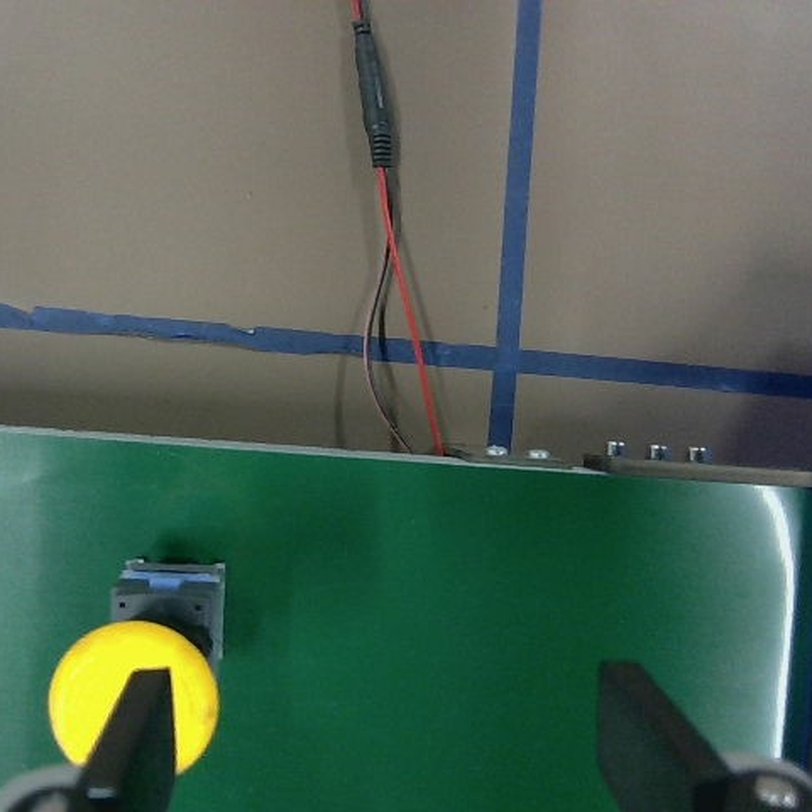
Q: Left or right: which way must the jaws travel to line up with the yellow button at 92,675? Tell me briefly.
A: Left, I think.
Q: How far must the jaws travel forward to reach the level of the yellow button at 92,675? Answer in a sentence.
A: It's 4.0 cm.
